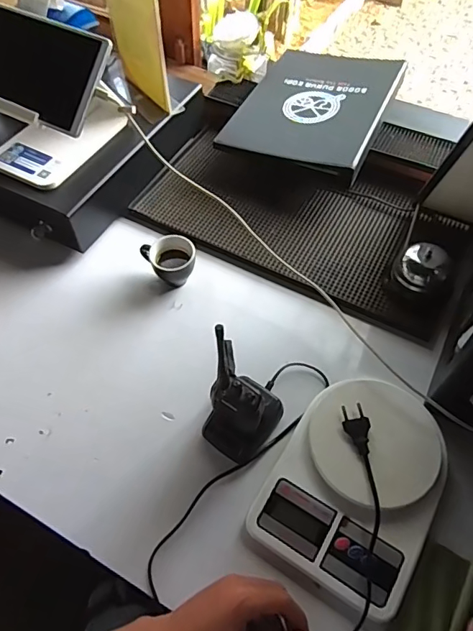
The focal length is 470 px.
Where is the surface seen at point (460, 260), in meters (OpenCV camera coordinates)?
(0.331, -0.082, 0.689)

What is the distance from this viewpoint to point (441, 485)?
508mm

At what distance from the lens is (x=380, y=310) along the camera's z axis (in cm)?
65.7

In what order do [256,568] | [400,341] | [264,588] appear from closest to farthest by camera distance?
[264,588]
[256,568]
[400,341]

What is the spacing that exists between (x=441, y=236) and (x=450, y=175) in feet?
0.30

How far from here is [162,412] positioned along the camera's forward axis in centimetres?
57.7

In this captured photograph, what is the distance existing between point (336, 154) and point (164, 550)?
1.925 feet

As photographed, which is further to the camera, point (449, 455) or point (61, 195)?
point (61, 195)

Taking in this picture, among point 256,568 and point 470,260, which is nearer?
point 256,568

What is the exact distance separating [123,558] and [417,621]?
0.30 metres

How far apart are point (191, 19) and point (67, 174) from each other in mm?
422

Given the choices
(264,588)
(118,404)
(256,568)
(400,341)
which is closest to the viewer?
(264,588)

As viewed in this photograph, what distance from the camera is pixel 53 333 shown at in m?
0.62

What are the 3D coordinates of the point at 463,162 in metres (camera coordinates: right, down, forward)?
(0.318, -0.215, 0.650)

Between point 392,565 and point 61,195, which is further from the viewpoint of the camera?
point 61,195

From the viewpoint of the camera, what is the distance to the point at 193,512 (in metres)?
0.51

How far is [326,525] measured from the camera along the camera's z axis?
0.49 meters

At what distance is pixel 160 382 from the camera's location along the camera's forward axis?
0.60 m

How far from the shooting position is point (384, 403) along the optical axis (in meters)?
0.53

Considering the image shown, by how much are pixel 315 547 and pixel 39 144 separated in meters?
0.66

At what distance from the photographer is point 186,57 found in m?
0.91

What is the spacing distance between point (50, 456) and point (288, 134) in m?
0.59

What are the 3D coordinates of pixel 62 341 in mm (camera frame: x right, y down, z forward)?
(-231, 35, 619)
